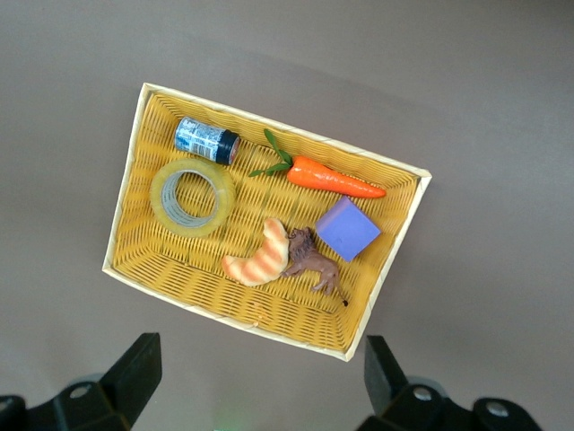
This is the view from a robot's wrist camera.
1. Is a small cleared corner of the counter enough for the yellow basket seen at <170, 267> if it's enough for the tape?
no
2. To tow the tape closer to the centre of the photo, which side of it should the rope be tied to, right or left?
right
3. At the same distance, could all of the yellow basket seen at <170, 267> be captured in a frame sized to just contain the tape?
no
